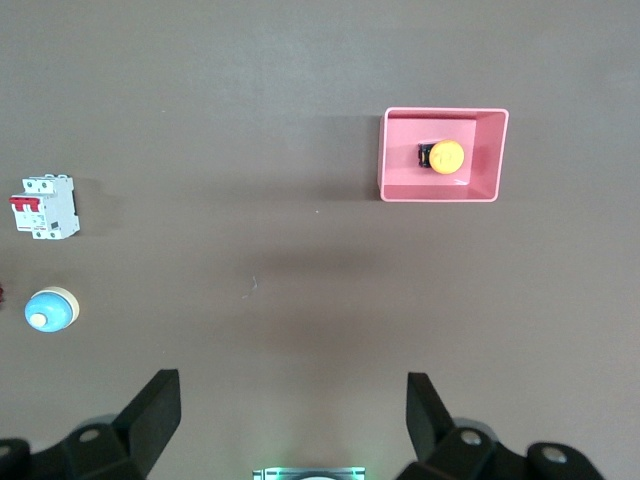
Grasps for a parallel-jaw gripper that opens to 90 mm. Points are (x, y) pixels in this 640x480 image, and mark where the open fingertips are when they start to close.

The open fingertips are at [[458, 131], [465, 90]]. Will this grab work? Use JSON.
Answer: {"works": true}

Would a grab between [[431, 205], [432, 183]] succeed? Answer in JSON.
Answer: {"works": true}

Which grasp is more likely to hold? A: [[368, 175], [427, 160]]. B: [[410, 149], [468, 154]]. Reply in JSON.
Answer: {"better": "B", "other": "finger_hits_object"}

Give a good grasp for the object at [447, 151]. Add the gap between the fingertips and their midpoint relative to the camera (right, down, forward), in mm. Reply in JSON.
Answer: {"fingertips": [[432, 179], [446, 130]], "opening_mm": 60, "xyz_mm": [143, -106, 475]}

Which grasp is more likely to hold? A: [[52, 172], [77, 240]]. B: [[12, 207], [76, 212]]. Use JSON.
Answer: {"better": "B", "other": "slips"}

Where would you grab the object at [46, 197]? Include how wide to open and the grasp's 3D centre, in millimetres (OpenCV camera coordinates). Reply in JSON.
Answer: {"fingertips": [[32, 172], [48, 241]], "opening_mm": 88, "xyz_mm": [-357, -42, 485]}

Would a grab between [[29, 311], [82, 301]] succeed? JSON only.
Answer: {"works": true}

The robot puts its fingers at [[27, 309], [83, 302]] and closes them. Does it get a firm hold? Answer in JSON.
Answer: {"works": true}

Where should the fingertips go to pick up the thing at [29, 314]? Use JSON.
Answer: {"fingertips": [[34, 286], [76, 327]]}

